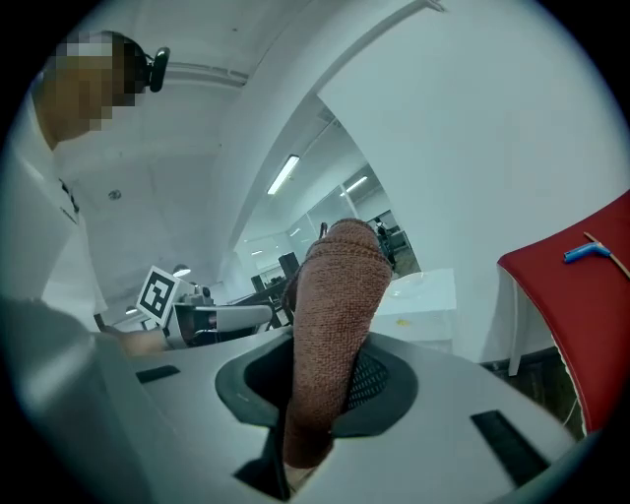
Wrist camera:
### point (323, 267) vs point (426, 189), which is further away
point (426, 189)

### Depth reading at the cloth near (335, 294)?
~7.2 centimeters

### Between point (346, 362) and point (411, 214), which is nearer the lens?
point (346, 362)

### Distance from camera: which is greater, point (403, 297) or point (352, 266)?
point (403, 297)

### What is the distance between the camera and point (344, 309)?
~7.1 centimeters

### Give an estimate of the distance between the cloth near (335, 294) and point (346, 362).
~3.9 centimeters

